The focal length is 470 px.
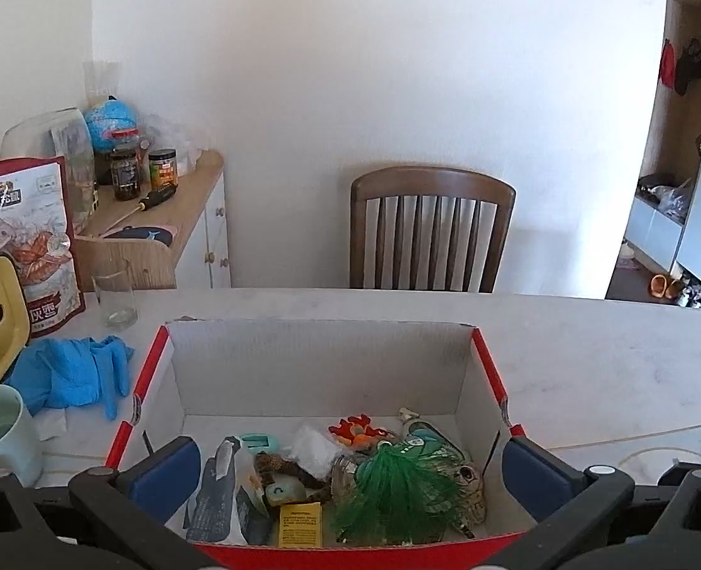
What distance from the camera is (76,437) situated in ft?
1.308

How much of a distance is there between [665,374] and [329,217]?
0.975 m

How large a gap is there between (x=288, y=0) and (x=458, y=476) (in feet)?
3.694

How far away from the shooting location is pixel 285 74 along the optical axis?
3.659 ft

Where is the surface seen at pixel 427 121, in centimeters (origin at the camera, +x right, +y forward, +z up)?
(20.7, 121.6, 44.7)

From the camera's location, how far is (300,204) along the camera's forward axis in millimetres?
1290

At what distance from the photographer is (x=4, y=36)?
0.591 m

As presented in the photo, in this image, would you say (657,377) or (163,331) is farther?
(657,377)

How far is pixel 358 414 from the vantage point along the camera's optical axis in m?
0.454

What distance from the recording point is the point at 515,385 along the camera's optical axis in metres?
0.515

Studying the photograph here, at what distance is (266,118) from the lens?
3.823 feet

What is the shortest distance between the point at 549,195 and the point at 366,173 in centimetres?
57.8

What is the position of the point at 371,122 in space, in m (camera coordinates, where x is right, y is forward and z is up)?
(0.054, 1.203, 0.431)

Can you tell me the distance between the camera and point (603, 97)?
120.6 cm

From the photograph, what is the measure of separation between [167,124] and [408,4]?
684mm

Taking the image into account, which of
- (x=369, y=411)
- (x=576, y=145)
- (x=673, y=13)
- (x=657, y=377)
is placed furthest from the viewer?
(x=673, y=13)

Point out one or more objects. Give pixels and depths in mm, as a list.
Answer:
- yellow card (298, 525): 308 mm
- red cardboard box (490, 362): 374 mm
- green tuft (394, 487): 295 mm
- orange toy (357, 429): 422 mm

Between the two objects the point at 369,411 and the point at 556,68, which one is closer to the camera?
the point at 369,411
